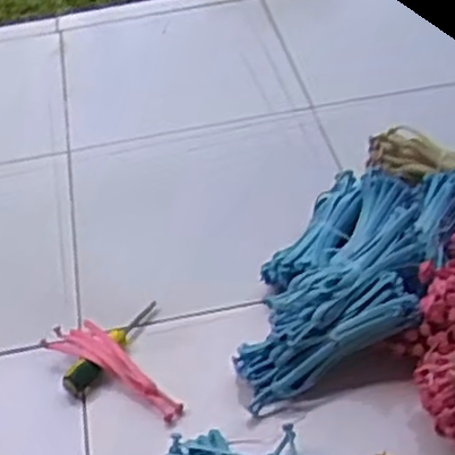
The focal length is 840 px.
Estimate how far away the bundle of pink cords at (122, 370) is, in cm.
99.7
